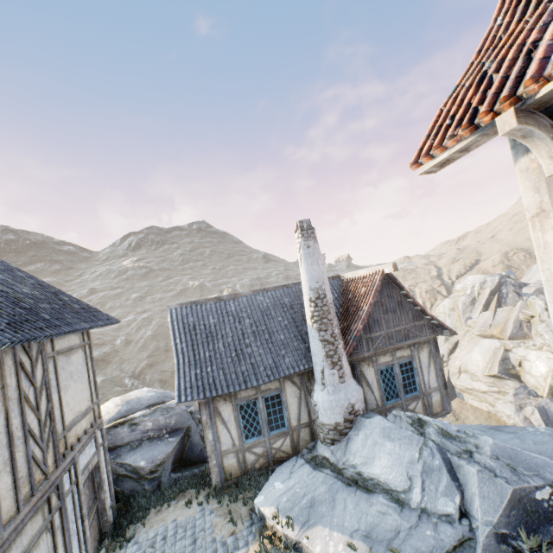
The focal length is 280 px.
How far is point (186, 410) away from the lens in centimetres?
1069

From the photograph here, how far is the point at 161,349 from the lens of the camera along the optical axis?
4022cm

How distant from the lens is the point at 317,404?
29.4 ft

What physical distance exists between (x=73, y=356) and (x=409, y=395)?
1099 cm

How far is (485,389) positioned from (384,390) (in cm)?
2394

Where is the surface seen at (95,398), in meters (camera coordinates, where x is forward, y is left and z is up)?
(8.22, 5.38, -3.63)

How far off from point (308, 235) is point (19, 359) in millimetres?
7802

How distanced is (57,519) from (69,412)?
202 cm

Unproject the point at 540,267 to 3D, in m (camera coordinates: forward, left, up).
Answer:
(2.65, -2.53, 0.09)

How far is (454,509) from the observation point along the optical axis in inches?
228

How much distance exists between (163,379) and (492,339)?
36821mm

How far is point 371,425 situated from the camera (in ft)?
26.8

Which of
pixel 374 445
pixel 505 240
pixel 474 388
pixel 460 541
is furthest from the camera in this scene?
pixel 505 240

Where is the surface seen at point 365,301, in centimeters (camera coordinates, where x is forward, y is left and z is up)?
(1018, -326, -94)

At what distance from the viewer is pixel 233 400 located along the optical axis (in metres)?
9.15

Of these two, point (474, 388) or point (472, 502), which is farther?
point (474, 388)

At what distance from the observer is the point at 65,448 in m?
6.17

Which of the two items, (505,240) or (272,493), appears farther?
(505,240)

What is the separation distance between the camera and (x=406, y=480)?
664cm

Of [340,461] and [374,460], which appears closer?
[374,460]

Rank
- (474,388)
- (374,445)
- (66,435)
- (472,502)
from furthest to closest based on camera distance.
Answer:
(474,388) > (374,445) > (66,435) > (472,502)

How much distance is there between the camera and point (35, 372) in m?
5.50

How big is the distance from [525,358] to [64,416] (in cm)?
3423
